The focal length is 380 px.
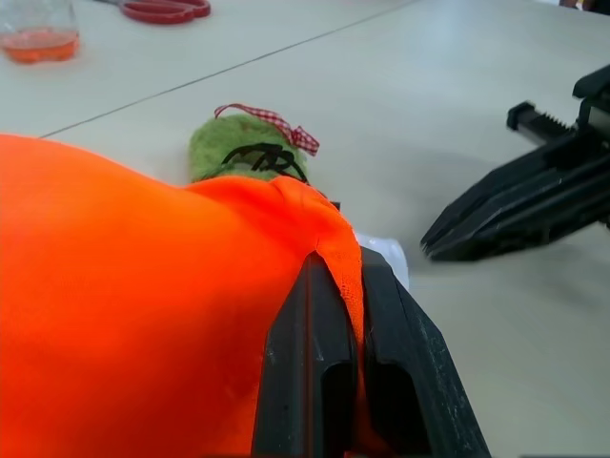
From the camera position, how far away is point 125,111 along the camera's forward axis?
0.247m

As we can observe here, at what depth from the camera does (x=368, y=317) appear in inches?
2.65

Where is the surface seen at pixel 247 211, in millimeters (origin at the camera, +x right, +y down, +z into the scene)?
(-18, -6, 121)

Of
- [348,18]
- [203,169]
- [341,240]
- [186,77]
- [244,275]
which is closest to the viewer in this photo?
[341,240]

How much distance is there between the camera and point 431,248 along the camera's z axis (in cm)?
15.2

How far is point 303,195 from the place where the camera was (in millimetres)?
107

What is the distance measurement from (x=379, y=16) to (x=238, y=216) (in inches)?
17.68

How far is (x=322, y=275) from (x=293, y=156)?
0.124m

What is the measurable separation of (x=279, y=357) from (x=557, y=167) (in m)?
0.130

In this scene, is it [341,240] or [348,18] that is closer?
[341,240]

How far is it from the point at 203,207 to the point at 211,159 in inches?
3.07

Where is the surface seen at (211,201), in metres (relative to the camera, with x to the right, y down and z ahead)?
(-0.031, -0.010, 0.126)

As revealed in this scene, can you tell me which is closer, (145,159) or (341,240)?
(341,240)

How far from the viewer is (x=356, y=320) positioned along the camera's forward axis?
6.8cm

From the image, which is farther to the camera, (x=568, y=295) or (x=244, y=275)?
(x=568, y=295)

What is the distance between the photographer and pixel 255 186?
12.1 cm

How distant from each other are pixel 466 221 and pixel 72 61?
0.323 metres

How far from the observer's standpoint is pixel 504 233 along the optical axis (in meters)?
0.137

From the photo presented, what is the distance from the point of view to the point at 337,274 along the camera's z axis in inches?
2.99

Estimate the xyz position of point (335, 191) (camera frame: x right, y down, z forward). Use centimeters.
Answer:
(1.6, -2.1, 20.1)

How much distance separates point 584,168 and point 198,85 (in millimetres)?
249

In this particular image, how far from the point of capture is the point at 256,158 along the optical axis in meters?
0.192

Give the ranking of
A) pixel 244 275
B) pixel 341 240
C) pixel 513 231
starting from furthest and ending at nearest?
pixel 513 231 > pixel 244 275 > pixel 341 240
